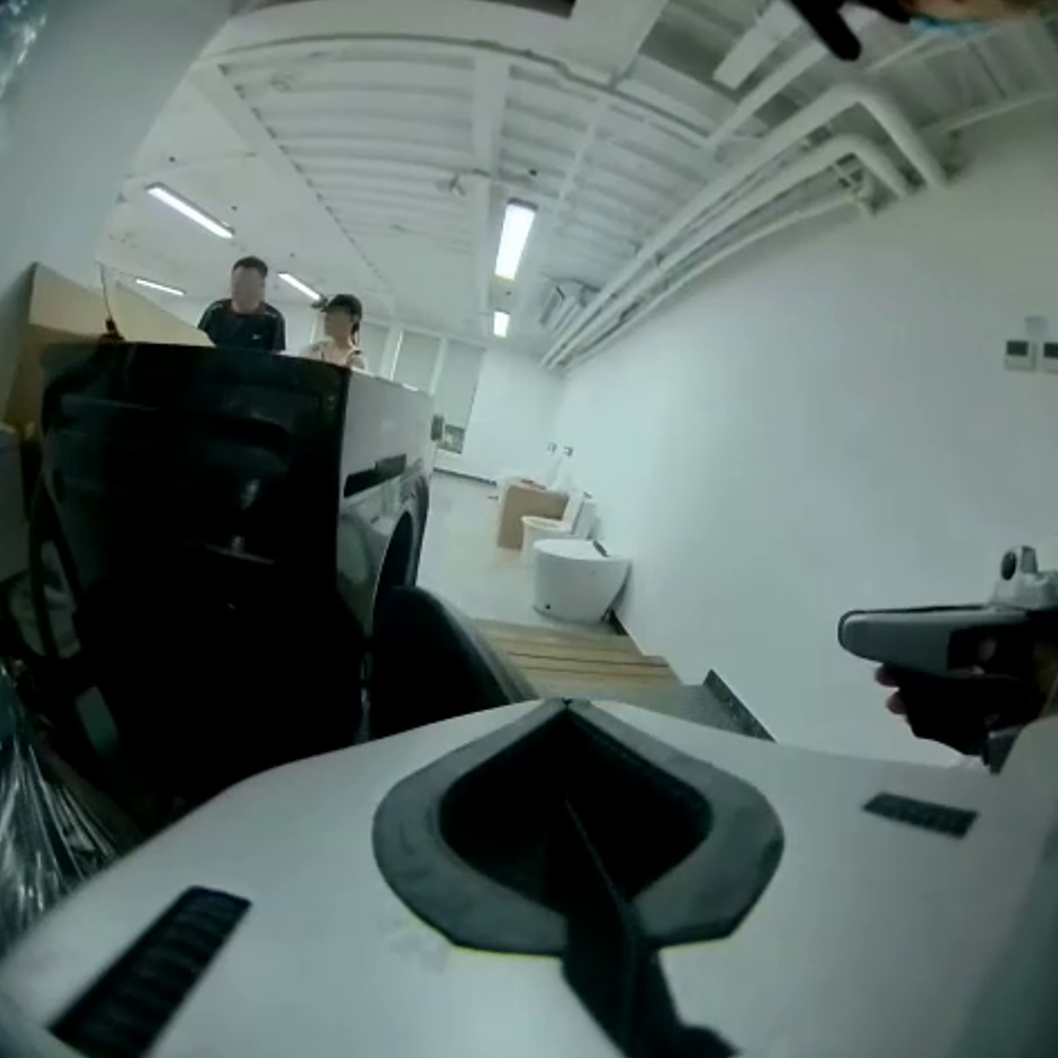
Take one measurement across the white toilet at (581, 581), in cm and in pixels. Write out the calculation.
Physical size ≈ 58.3 cm
Edges: (536, 576), (623, 587)
Apparent size = √((623 − 536)² + (587 − 576)²) = 88 px
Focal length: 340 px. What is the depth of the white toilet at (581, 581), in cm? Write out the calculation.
Depth = focal length × physical size ÷ apparent size = 340 × 58.3 ÷ 88 = 225.2 cm
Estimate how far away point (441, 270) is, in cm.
321.2
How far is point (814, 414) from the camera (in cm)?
109.9
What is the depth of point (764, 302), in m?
1.39
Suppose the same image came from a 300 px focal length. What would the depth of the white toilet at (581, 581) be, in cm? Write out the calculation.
Depth = focal length × physical size ÷ apparent size = 300 × 58.3 ÷ 88 = 198.8 cm
